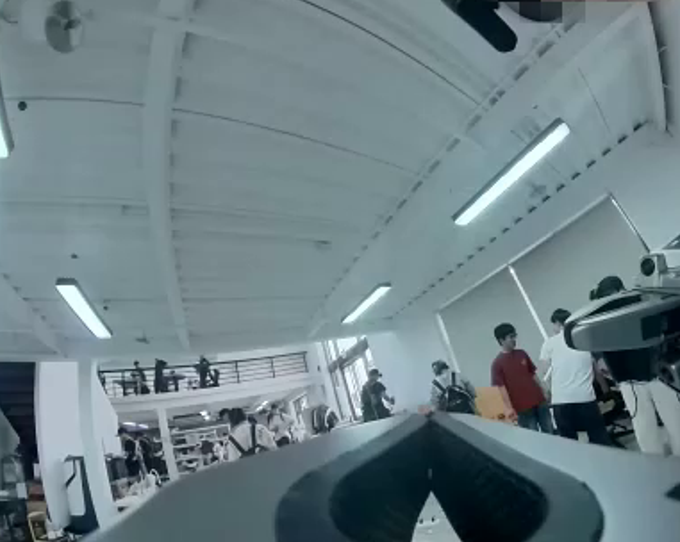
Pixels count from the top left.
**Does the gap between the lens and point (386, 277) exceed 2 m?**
yep

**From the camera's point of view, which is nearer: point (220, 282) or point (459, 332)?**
point (220, 282)

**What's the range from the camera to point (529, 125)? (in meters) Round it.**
about 1.6 m

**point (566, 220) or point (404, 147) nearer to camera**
point (404, 147)

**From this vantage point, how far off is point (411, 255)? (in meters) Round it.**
about 3.3 m

